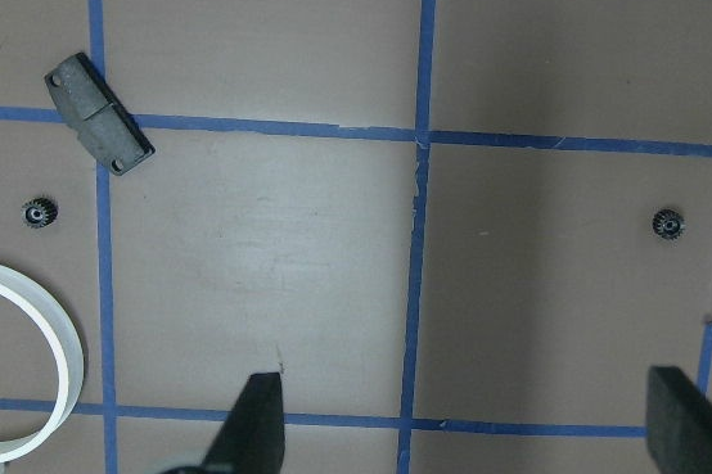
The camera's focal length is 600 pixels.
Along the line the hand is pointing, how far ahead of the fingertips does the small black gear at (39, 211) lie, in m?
Roughly 0.239m.

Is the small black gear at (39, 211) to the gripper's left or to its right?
Confirmed: left.

